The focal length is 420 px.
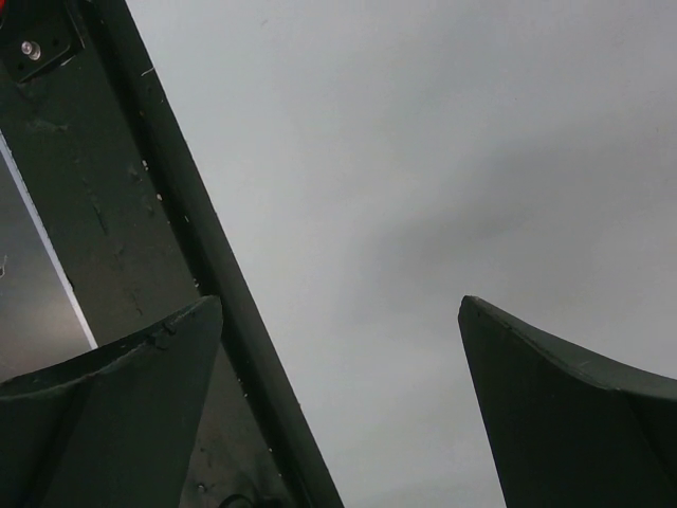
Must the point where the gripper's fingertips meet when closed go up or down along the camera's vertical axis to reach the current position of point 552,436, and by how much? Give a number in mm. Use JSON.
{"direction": "down", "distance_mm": 20}

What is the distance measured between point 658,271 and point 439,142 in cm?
16.5

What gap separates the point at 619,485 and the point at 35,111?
1.455ft

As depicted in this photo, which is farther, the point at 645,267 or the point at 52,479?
the point at 645,267

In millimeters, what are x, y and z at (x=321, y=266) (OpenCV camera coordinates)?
(-17, 7, 316)

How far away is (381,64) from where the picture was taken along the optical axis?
28.3cm

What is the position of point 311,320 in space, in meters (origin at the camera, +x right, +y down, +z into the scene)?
(-0.025, 0.050, 0.325)

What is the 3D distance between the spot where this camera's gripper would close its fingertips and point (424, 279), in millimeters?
162

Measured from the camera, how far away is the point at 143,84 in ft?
1.087

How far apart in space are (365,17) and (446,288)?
196mm

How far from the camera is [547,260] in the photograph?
0.279 metres

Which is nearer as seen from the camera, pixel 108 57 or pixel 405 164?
pixel 405 164

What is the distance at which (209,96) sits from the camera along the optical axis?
315 mm

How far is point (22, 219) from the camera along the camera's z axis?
367 mm

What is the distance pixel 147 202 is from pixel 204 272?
74 millimetres

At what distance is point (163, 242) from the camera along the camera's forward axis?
1.119 feet

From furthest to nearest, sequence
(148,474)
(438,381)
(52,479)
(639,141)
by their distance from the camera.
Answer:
(438,381) > (639,141) > (148,474) > (52,479)

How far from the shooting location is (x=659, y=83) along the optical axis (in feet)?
0.819

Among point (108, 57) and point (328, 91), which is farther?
point (108, 57)

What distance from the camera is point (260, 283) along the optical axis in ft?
1.081

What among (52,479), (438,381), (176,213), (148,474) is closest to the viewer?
(52,479)

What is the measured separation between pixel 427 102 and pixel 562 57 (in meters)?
0.086

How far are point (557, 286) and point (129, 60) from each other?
37.0cm

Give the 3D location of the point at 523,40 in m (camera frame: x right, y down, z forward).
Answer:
(0.115, -0.138, 0.262)

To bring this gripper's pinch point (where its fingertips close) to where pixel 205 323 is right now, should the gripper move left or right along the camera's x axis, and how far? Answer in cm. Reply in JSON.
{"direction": "left", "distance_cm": 4.3}

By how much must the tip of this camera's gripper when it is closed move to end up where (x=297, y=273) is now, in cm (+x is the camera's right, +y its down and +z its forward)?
(-3.4, -0.4, 17.2)

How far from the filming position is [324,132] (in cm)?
30.0
